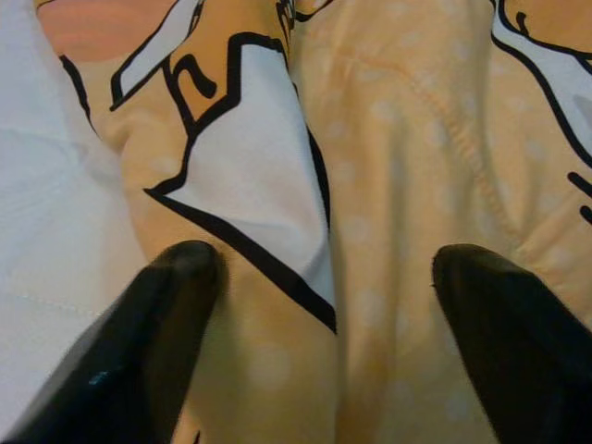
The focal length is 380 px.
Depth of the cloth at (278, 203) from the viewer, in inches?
4.7 in.
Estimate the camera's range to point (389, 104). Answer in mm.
173 mm.
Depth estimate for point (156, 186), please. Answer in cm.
13.2 cm.
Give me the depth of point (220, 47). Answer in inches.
5.5 in.
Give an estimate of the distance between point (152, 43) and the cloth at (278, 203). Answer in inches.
5.9 in.
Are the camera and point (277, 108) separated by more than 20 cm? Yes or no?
No.
